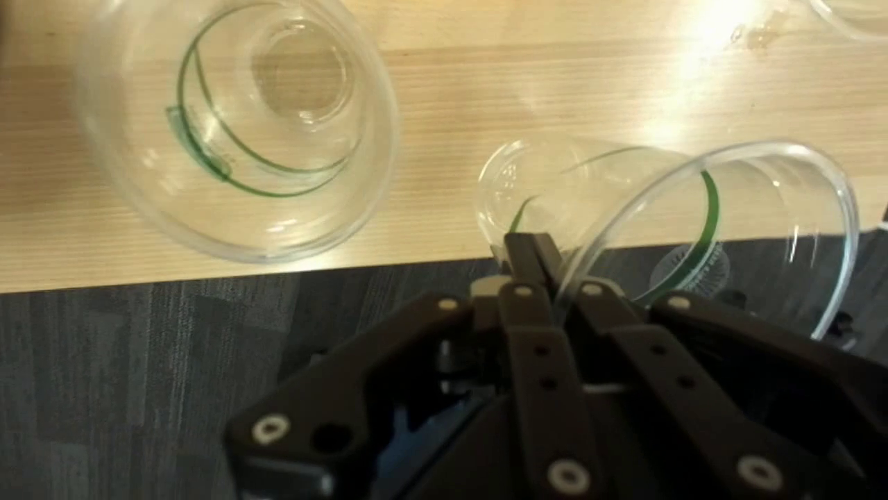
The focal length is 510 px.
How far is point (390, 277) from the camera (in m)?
1.23
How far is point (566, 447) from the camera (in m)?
0.07
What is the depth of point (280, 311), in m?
1.25
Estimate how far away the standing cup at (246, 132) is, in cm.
27.9
